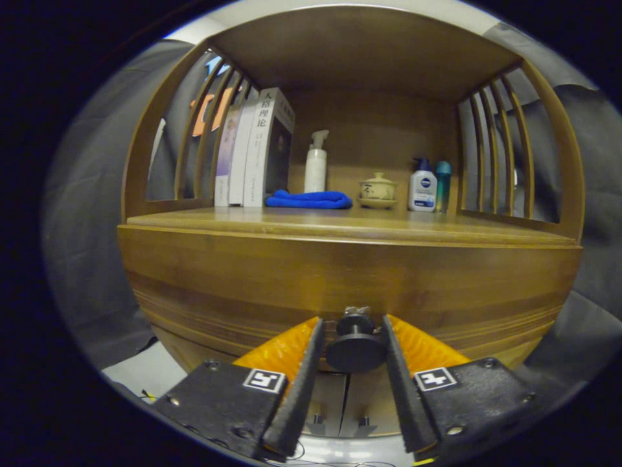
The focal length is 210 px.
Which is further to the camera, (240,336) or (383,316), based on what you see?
(240,336)

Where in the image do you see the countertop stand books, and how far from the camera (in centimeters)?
(256, 149), 32.8 centimeters

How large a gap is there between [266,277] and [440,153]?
0.50 m

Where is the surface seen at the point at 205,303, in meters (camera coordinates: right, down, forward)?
(-0.094, 0.066, 0.152)

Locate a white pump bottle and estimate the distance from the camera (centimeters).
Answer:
(315, 165), 42.0 centimeters

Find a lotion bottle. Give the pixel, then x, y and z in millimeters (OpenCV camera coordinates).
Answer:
[422,187], at (234, -117, 389)

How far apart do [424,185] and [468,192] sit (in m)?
0.12

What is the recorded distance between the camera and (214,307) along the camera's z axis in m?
0.15

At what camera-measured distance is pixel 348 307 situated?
128mm

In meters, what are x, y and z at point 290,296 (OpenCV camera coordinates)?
(-0.015, 0.048, 0.134)

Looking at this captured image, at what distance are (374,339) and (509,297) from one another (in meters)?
0.13

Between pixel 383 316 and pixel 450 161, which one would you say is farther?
pixel 450 161

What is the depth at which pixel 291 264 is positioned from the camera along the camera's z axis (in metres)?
0.13

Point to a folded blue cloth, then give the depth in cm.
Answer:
(309, 199), 34.1 cm

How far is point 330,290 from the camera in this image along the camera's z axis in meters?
0.13

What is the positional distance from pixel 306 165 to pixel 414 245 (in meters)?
0.37

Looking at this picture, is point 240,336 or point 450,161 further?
point 450,161

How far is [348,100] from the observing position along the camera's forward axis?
0.42m

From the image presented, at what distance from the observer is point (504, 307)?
108 millimetres

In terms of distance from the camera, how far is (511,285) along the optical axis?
105 mm

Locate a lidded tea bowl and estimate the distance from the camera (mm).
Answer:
[377, 190], 375 mm

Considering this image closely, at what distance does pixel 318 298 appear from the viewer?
0.13m
